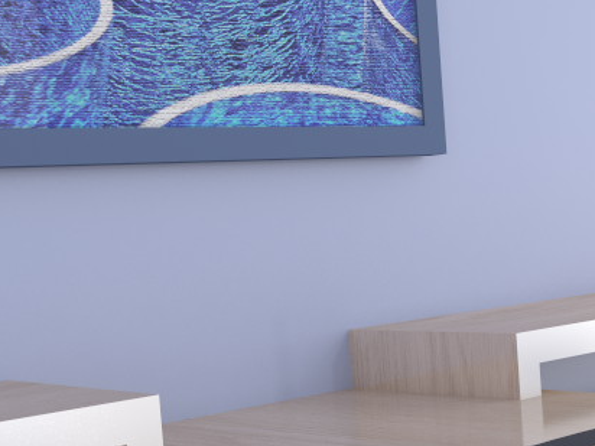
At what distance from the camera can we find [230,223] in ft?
8.12

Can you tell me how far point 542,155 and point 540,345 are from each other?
0.84 meters

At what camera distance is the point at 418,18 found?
272 cm

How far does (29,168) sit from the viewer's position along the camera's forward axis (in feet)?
7.27

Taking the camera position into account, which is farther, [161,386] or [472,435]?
[161,386]

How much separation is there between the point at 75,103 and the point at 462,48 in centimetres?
105

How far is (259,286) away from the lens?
8.24 ft

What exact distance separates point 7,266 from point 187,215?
0.37m

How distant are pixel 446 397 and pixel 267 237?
47 cm

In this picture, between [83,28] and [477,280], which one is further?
[477,280]

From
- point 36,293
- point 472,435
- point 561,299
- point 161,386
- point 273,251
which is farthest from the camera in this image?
point 561,299

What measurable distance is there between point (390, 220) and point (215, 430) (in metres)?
0.72

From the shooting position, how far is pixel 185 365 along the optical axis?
2.39 meters

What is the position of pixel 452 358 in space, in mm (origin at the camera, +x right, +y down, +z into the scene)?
(296, 259, 2421)

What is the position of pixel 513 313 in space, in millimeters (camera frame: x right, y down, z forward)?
(464, 195, 2727)

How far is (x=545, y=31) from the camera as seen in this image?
3093mm

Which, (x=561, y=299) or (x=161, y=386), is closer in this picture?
(x=161, y=386)

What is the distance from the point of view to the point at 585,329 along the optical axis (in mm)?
2421

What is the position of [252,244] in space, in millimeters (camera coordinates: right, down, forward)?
(-88, 43, 2506)

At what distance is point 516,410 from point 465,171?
845 millimetres

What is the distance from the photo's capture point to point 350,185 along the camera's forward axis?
2.67 m

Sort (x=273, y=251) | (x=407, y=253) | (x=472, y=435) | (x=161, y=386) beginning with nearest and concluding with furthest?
(x=472, y=435), (x=161, y=386), (x=273, y=251), (x=407, y=253)

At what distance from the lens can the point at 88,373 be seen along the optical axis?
2.27m
